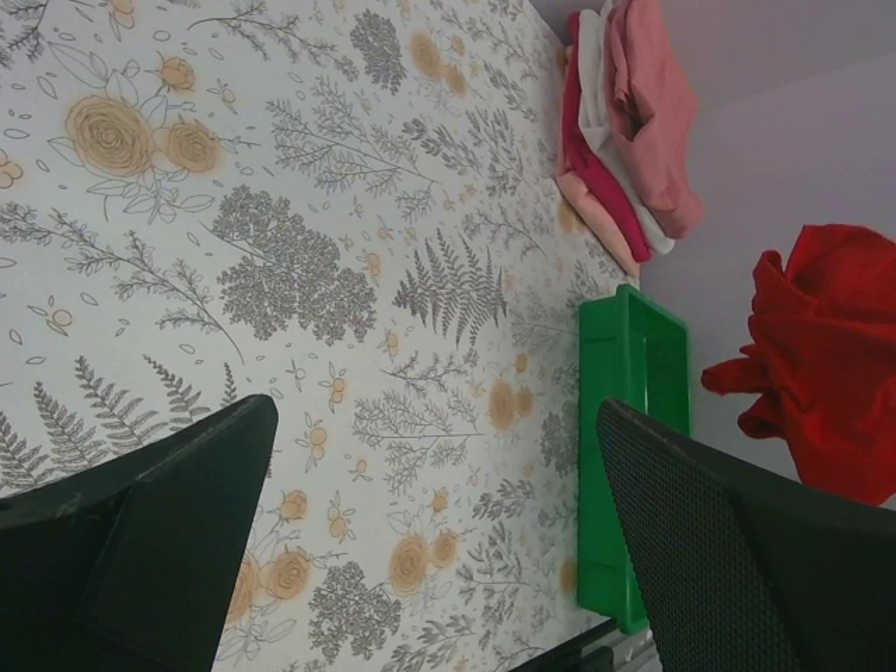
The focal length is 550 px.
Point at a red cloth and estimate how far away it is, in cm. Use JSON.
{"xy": [819, 363], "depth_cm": 40.3}
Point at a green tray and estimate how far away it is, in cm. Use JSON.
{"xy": [611, 329], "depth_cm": 61.5}
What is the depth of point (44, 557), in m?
0.064
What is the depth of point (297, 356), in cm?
33.9
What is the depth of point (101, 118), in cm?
26.3
